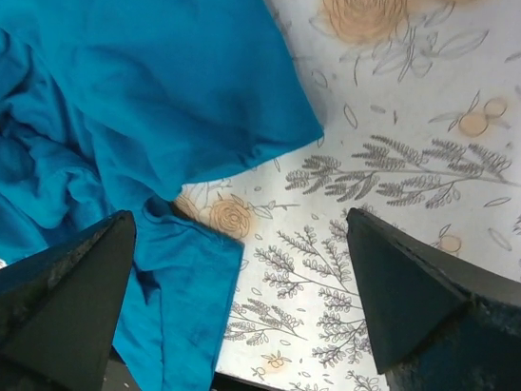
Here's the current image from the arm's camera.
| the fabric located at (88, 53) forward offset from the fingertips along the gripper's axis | 10 cm. |
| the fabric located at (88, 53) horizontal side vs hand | Left. |
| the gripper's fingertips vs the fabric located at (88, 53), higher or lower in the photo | Lower. |
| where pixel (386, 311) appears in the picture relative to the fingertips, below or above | Below. |
